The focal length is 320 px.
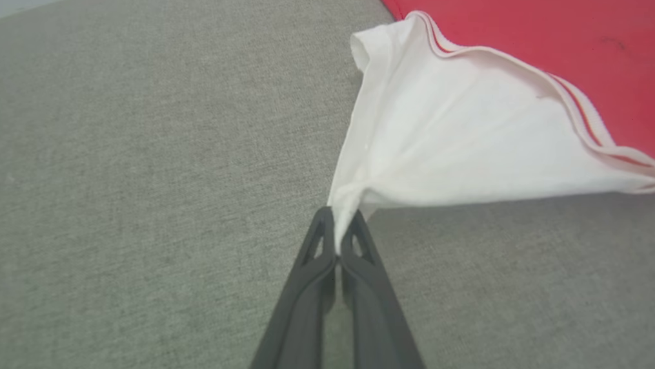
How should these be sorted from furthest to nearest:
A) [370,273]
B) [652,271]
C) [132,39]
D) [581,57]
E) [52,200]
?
[132,39], [581,57], [52,200], [652,271], [370,273]

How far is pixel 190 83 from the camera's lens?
0.20 metres

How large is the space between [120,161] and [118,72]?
0.260ft

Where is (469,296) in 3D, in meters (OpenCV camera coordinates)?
(0.056, 0.044, 0.119)

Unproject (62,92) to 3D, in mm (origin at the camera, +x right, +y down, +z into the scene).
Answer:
(-166, -57, 205)

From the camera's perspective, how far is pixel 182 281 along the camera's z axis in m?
0.13

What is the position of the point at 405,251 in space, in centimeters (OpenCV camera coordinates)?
(3.3, 2.8, 12.9)

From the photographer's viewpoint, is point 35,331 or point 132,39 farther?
point 132,39

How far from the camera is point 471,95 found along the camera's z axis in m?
0.16

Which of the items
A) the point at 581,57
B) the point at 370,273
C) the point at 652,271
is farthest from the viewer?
the point at 581,57

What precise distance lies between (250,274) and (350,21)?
0.18 metres

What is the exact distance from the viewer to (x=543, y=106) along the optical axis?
6.11 inches

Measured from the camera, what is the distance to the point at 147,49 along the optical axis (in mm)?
222

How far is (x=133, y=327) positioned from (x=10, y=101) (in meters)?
0.19

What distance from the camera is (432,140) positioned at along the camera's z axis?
0.15 meters

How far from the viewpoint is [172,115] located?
180mm

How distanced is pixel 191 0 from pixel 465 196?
264mm

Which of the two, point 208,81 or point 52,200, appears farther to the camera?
point 208,81

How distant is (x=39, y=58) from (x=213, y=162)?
18.9 cm

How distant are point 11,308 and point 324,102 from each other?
16.6cm

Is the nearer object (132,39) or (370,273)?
(370,273)

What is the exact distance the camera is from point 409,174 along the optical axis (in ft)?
0.46

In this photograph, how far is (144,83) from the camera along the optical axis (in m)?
0.20
